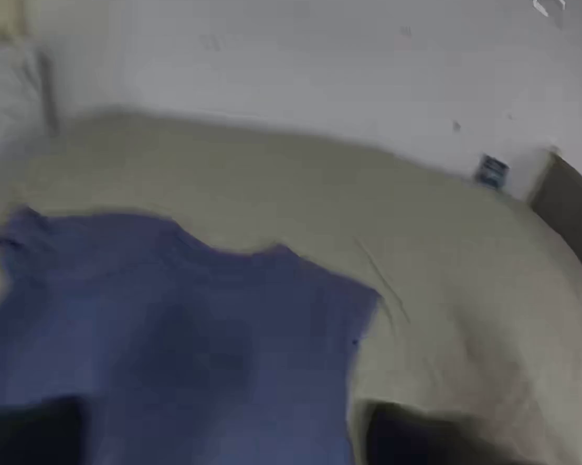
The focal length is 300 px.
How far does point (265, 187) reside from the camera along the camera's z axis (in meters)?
0.592

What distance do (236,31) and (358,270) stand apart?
0.849 metres

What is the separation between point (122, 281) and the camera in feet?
1.066

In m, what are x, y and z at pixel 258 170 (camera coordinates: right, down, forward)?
(-0.069, -0.137, 0.650)

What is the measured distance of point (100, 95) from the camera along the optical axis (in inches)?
34.31

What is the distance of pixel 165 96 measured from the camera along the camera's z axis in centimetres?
92.9

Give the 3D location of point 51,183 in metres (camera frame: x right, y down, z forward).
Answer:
(-0.458, -0.114, 0.448)

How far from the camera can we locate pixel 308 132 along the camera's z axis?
3.198ft

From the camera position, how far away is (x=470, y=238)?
2.283 feet

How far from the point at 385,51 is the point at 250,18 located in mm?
466

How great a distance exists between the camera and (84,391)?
0.696ft

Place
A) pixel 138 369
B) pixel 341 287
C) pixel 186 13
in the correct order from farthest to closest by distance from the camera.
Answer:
pixel 186 13, pixel 341 287, pixel 138 369

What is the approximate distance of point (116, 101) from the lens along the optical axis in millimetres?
900

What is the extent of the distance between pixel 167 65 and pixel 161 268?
839 millimetres

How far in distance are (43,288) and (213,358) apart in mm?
238

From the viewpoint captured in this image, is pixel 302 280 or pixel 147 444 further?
pixel 302 280

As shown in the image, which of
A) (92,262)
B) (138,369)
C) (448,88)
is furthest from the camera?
(448,88)

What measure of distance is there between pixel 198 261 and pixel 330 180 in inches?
16.34

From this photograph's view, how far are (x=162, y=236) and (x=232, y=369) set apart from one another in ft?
0.734

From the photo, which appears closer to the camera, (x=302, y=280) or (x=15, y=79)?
(x=302, y=280)

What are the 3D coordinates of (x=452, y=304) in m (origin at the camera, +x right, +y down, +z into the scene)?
(0.289, 0.115, 0.475)

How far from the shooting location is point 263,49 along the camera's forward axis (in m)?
0.885

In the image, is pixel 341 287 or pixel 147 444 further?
pixel 341 287
